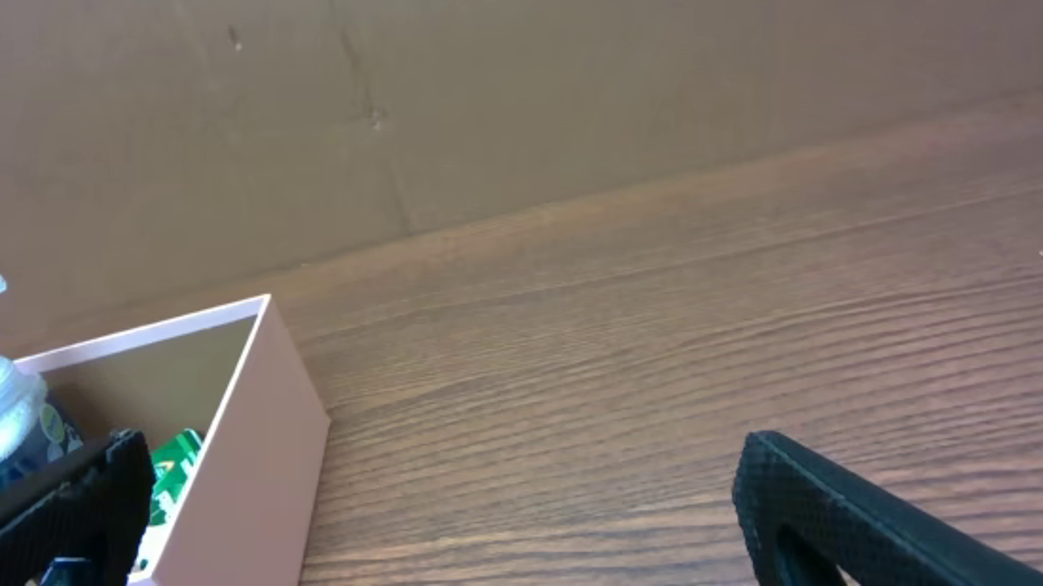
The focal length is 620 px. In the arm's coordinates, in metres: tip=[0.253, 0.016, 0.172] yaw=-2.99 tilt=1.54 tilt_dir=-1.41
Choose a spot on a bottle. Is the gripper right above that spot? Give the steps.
Bottle: at (8, 433)
Spot straight below the gripper: below the image
Offset right in the image ≈ -0.256 m
Offset up in the image ≈ 0.168 m
Image right, in the arm's axes = (cos(yaw), sin(yaw)) = (cos(-2.99), sin(-2.99)) = (-0.989, -0.151)
Image up, in the arm's axes = (-sin(yaw), cos(yaw)) = (0.151, -0.989)
Move = offset right × image right + offset up × image up = -0.256 × (-0.989, -0.151) + 0.168 × (0.151, -0.989) = (0.279, -0.127) m
New position = tip + move = (0.253, 0.016) + (0.279, -0.127) = (0.532, -0.111) m
Distance to move = √(0.279² + (-0.127)²) = 0.307 m
Lined up (within 0.02 m)? 0.307 ≥ 0.02, so no
